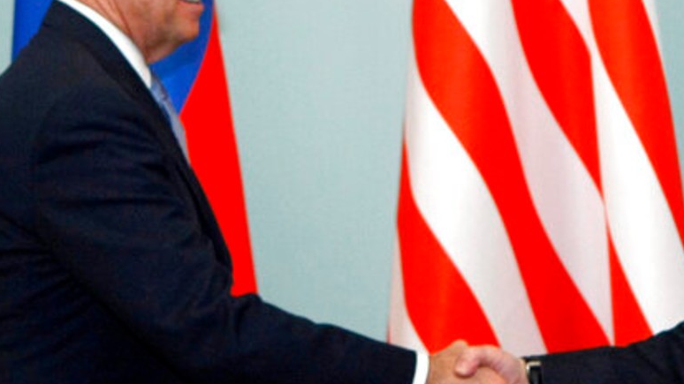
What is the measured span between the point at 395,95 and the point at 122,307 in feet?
4.79

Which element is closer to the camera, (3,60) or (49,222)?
(49,222)

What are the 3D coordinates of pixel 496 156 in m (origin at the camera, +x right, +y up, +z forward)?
(0.29, 0.07, 3.01)

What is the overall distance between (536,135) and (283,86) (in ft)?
2.52

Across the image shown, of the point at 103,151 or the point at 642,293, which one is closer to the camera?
the point at 103,151

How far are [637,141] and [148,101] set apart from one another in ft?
3.35

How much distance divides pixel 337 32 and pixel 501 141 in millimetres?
749

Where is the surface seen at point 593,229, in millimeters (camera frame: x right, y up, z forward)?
(489, -74, 3079)

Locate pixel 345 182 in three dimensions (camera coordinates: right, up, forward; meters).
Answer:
(0.01, 0.02, 3.65)

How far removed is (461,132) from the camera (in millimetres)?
2991

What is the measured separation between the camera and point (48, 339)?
2.32m

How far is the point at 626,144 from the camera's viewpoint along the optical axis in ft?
9.87

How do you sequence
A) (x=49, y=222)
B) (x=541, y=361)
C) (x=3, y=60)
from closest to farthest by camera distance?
(x=49, y=222) < (x=541, y=361) < (x=3, y=60)

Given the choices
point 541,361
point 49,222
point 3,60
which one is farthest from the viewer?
point 3,60

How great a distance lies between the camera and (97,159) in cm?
230

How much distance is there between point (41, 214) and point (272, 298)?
1.39 m

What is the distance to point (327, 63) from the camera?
365cm

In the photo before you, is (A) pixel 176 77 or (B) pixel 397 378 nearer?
(B) pixel 397 378

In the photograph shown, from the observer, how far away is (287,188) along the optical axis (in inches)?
144

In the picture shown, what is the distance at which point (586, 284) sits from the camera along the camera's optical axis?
3087mm

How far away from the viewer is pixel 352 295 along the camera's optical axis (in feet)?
12.0

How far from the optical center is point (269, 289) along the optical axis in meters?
3.65

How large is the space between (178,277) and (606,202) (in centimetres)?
104
